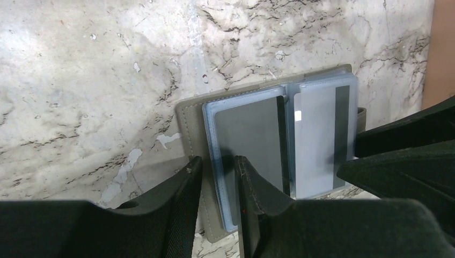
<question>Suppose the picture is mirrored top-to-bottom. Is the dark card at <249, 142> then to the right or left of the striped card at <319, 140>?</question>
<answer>left</answer>
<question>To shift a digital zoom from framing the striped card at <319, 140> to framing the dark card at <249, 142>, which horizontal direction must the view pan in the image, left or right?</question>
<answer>left</answer>
